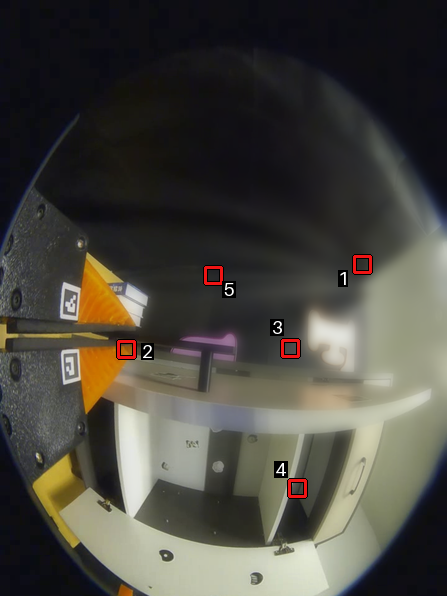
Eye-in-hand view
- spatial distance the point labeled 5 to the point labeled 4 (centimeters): 30.3
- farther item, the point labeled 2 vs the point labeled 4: point labeled 4
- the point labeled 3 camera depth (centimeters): 23.6
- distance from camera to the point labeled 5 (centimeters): 26.6
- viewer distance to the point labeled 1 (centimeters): 21.8
